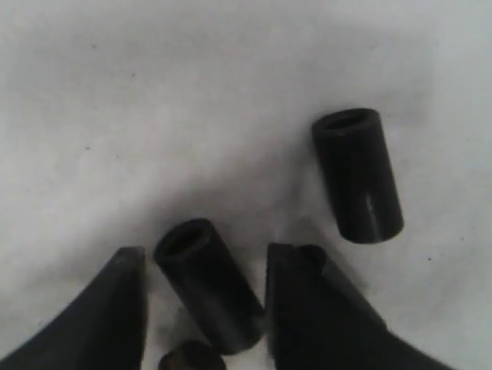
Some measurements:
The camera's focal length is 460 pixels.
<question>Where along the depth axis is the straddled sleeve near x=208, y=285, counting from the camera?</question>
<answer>12.1 cm</answer>
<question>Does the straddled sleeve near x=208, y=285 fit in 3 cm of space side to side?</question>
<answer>yes</answer>
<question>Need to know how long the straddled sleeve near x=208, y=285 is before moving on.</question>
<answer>3.8 cm</answer>
